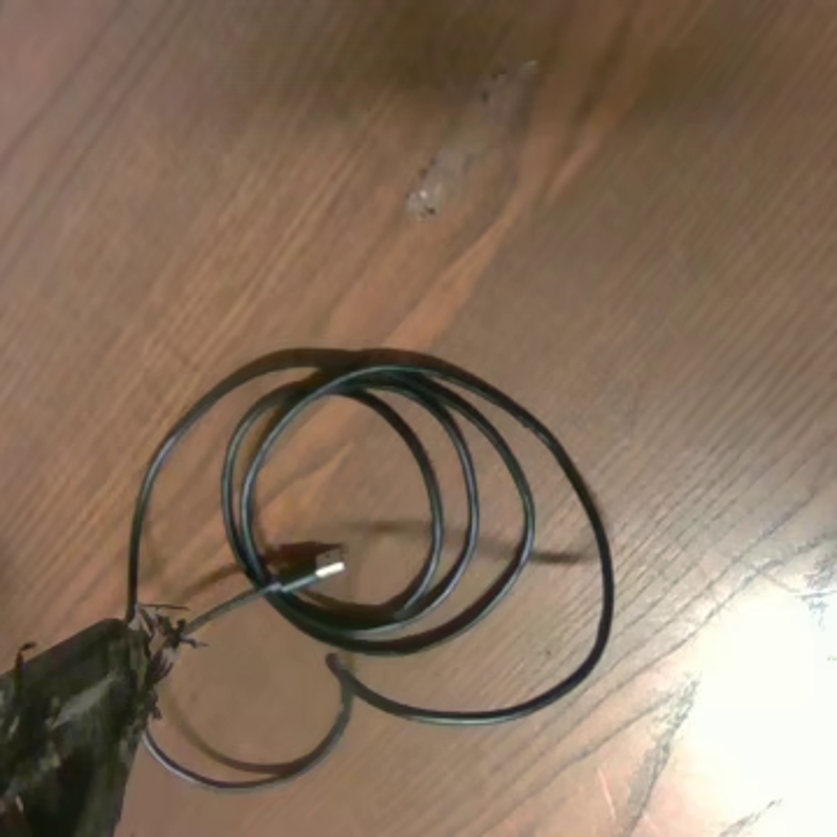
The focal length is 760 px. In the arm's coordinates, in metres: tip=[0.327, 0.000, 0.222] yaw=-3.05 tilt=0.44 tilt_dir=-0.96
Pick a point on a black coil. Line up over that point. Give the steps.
Black coil: at (373, 373)
Where the gripper would land: (637, 472)
Offset right in the image ≈ -0.117 m
Offset up in the image ≈ 0.041 m
Image right, in the arm's axes = (cos(yaw), sin(yaw)) = (cos(-3.05), sin(-3.05)) = (-0.996, -0.091)
Image up, in the arm's axes = (-sin(yaw), cos(yaw)) = (0.091, -0.996)
Move = offset right * image right + offset up * image up = -0.117 * (-0.996, -0.091) + 0.041 * (0.091, -0.996) = (0.120, -0.030) m
Target = tip + move = (0.327, 0.000) + (0.120, -0.030) = (0.447, -0.030) m
Distance to move = sqrt(0.120^2 + (-0.030)^2) = 0.124 m
Already lined up (within 0.02 m)? 0.124 >= 0.02, so no
